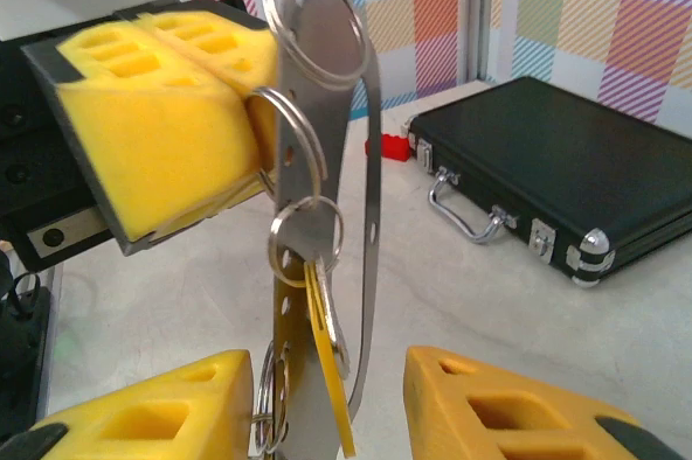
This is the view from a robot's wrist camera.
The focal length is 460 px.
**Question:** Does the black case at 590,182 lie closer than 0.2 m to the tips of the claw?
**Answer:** no

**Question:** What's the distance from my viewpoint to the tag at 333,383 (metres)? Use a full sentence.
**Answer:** The range from the camera to the tag at 333,383 is 0.090 m.

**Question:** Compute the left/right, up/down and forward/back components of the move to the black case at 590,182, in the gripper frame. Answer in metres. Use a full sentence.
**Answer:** Move the gripper 0.259 m to the right, 0.106 m down and 0.337 m forward.

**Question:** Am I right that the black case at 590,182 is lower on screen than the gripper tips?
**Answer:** No.

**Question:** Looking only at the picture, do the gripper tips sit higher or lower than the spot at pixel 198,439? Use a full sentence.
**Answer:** The gripper tips are higher in the picture.

